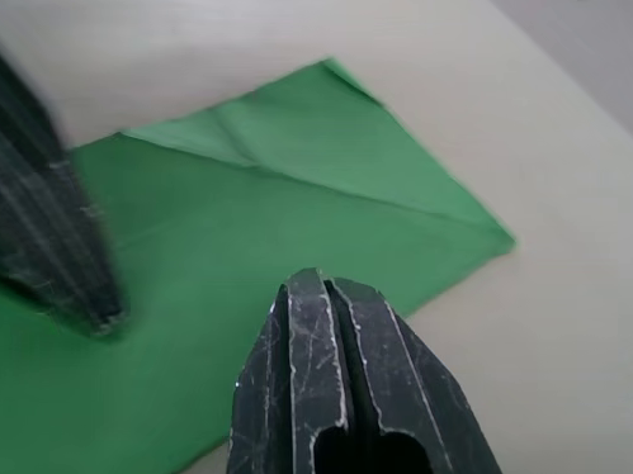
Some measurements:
From where the picture was taken, the spot at pixel <45, 238> is about 3.2 inches away.
From the look of it, the spot at pixel <230, 119> is 5.6 inches from the camera.
The spot at pixel <241, 77> is at a depth of 6.1 inches.
The depth of the spot at pixel <358, 194> is 5.4 inches.
